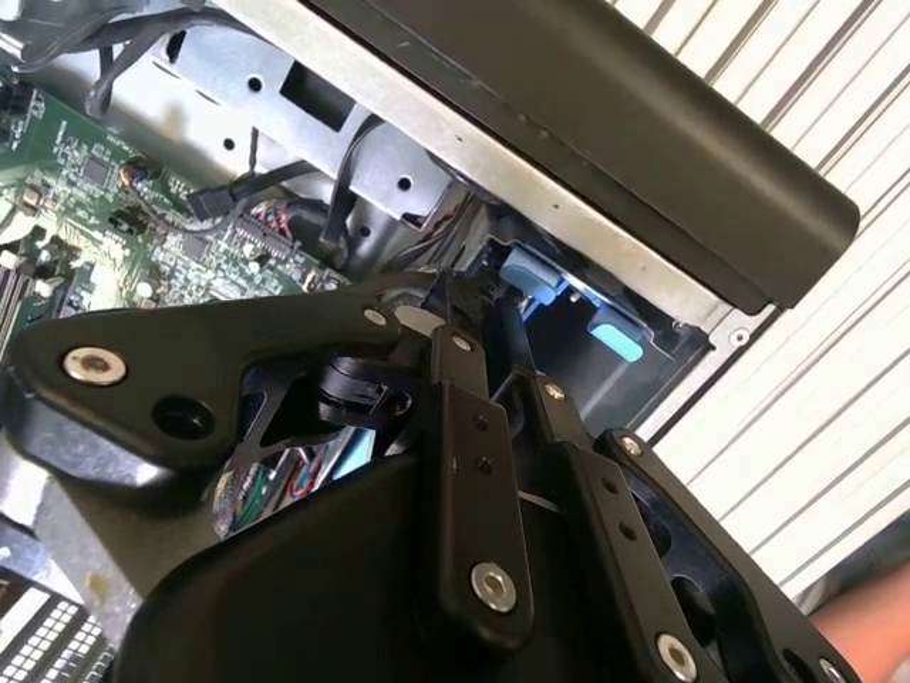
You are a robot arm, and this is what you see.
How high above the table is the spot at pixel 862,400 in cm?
0.0 cm

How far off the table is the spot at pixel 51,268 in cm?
1.7 cm

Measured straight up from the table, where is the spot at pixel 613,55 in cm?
16.4 cm

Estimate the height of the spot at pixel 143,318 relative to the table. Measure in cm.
23.1 cm

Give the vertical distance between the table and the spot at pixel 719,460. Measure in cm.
0.0 cm

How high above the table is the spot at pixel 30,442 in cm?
25.1 cm

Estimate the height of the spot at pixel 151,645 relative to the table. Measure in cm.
26.9 cm

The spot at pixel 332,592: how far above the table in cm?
25.7 cm

